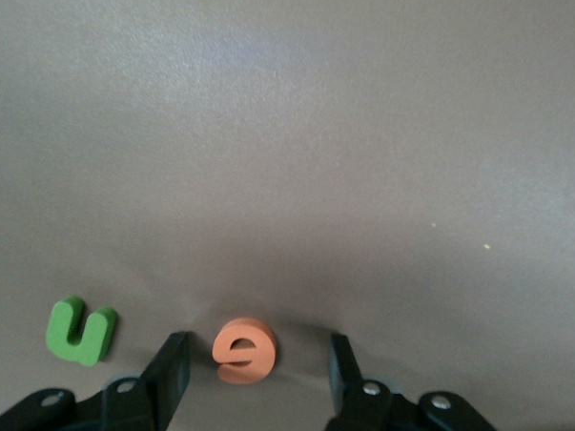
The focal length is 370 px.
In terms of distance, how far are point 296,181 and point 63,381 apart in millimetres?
134

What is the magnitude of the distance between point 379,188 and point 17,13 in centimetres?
15.6

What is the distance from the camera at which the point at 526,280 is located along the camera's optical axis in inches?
5.89

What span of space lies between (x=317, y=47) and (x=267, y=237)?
7.6 cm

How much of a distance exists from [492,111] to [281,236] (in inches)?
3.76

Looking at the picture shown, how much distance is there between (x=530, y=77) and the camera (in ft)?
0.461

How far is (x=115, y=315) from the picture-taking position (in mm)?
154

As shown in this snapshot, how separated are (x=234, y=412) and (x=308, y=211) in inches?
3.68

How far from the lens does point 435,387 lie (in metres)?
0.155

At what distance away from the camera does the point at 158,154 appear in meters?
0.147

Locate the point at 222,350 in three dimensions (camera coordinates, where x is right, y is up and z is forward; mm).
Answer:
(-26, -55, 148)

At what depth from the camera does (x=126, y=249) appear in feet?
0.496

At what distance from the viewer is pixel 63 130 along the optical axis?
146 mm

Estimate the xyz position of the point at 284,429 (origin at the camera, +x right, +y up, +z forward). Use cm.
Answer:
(-0.1, -9.3, 15.9)

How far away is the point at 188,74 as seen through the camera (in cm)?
14.3

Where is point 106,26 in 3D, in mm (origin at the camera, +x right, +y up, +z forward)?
(-70, 73, 142)

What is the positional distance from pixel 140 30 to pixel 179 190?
0.063m

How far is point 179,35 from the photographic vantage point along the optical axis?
0.141 metres
